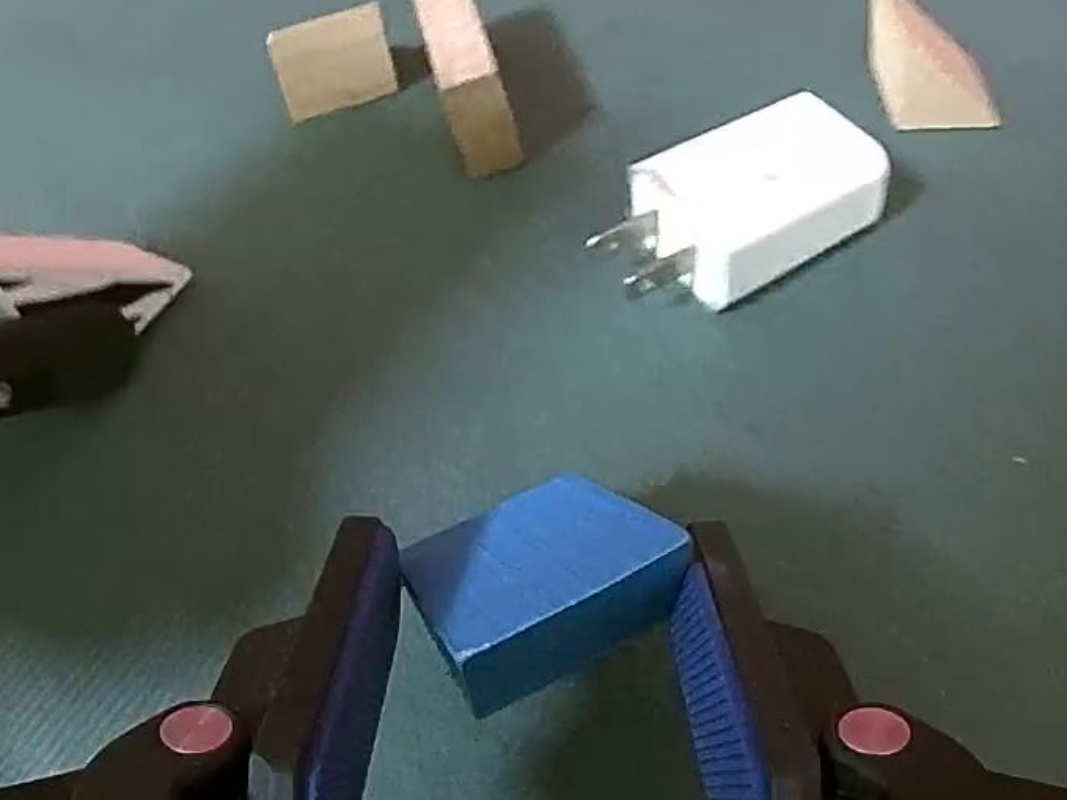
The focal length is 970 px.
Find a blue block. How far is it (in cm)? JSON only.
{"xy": [538, 587], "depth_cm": 10.5}
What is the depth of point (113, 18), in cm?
33.1
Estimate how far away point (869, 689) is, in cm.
12.9
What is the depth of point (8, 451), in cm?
18.7
